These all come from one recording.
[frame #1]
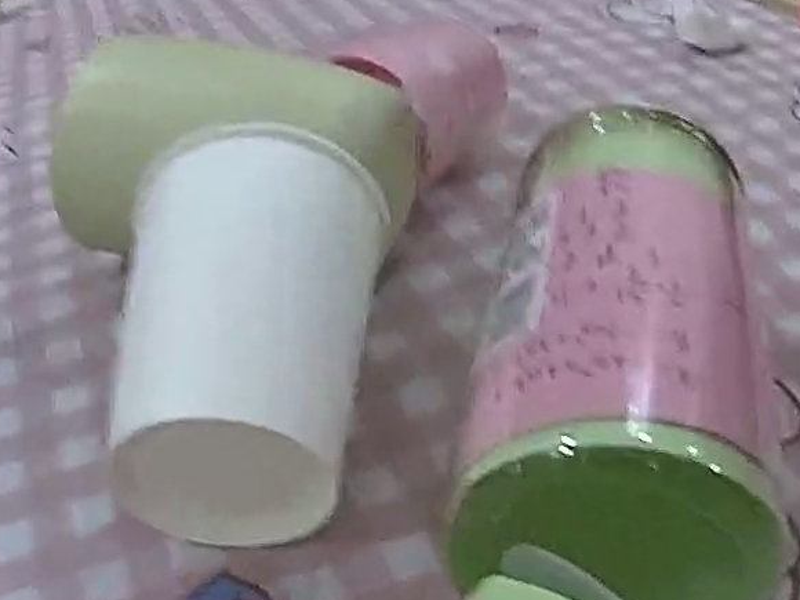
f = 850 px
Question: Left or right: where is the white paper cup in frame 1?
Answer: left

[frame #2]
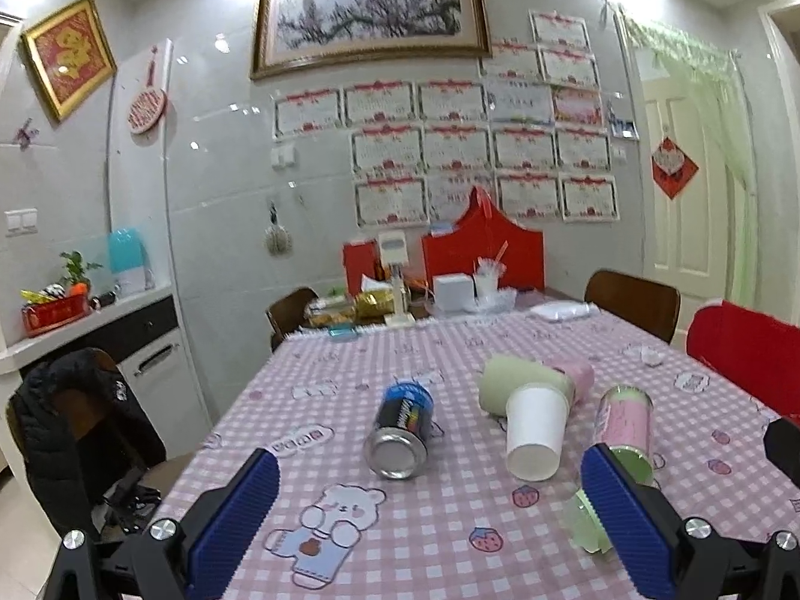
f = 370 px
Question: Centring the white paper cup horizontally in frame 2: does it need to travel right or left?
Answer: left

